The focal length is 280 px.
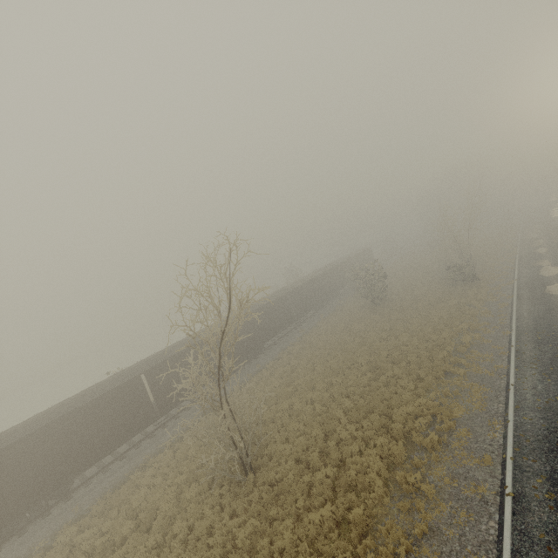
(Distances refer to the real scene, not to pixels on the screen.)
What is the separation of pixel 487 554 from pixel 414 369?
1084 centimetres

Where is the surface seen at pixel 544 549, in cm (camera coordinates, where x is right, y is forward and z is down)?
(739, 777, 754)

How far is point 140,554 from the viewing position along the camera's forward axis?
11859 millimetres

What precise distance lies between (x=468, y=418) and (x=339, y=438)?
624 cm

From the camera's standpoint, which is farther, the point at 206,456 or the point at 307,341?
the point at 307,341

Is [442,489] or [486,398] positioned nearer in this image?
[442,489]

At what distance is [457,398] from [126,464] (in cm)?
2043

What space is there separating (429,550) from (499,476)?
12.6ft

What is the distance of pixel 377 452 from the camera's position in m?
12.9

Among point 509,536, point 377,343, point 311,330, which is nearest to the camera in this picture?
point 509,536

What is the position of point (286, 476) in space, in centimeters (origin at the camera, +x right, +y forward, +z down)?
(36, 1345, 952)

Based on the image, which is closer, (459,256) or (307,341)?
(307,341)

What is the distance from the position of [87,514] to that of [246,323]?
54.5 feet

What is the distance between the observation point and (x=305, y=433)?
16.1 meters

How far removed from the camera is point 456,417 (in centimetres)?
1347

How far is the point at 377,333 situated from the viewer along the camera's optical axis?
2586 cm

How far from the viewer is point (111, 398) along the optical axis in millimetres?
18203

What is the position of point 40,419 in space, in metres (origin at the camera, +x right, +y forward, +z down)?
(-13.85, 16.20, 8.18)

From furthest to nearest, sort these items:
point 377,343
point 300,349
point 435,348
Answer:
point 300,349, point 377,343, point 435,348
